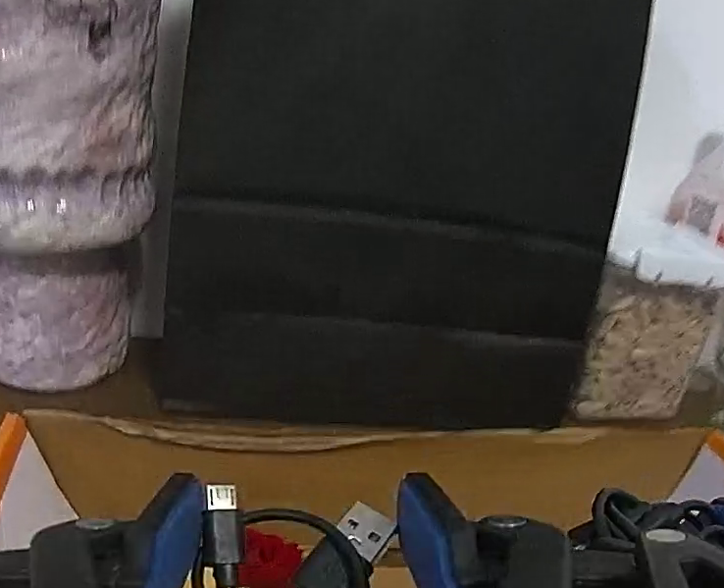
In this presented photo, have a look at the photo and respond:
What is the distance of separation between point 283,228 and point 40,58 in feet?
0.535

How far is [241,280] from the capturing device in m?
0.414

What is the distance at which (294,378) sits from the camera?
0.438 meters

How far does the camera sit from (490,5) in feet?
1.241

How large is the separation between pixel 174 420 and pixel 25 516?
7.09 inches

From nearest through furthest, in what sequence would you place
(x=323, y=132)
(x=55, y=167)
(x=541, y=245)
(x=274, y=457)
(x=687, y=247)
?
(x=274, y=457)
(x=55, y=167)
(x=323, y=132)
(x=541, y=245)
(x=687, y=247)

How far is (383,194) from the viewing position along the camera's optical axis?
411 millimetres

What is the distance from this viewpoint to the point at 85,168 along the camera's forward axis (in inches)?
14.64

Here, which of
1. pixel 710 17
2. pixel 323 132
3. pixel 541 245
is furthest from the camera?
pixel 710 17

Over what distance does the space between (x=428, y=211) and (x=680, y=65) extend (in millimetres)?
273

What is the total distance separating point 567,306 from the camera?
445 millimetres

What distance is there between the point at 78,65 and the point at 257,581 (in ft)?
0.882

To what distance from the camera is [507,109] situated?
399mm

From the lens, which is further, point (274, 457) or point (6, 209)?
point (6, 209)

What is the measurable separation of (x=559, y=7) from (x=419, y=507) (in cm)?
33.8

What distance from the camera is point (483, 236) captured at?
42.5 centimetres

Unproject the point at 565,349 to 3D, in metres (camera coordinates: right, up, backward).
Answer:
(0.130, -0.035, -0.454)

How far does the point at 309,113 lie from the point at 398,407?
0.187m

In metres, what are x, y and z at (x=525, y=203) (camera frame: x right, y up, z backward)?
(0.096, 0.053, -0.419)

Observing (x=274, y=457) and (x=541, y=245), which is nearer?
(x=274, y=457)

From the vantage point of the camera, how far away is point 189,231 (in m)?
0.400

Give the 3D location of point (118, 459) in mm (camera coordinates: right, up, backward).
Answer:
(-101, -69, -288)

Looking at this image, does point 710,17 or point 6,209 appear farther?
point 710,17
